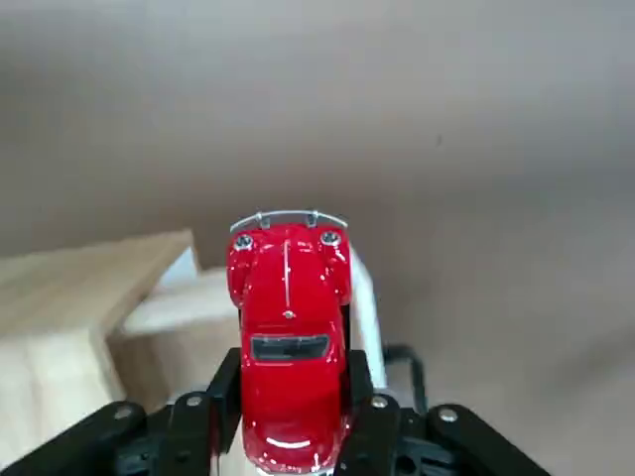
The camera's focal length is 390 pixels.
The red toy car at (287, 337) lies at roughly 12.2 centimeters from the camera.
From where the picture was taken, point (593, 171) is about 39.2 centimeters away.
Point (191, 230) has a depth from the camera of 38.8 centimeters.
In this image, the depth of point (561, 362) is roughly 45.3 centimeters.
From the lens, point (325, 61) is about 35.3 centimeters away.
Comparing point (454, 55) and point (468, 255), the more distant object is point (468, 255).
